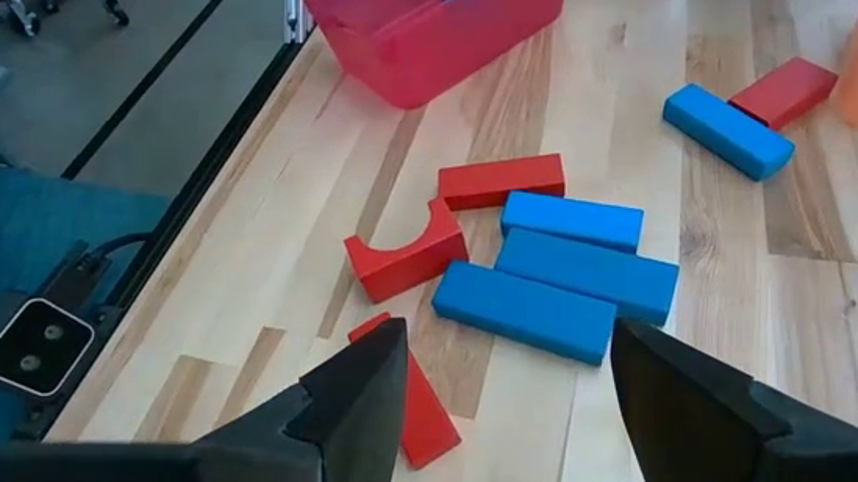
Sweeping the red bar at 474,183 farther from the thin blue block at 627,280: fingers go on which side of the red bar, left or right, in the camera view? right
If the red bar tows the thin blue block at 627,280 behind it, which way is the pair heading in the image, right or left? left
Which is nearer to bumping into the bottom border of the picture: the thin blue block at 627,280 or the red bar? the thin blue block
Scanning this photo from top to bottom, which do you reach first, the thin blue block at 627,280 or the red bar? the red bar
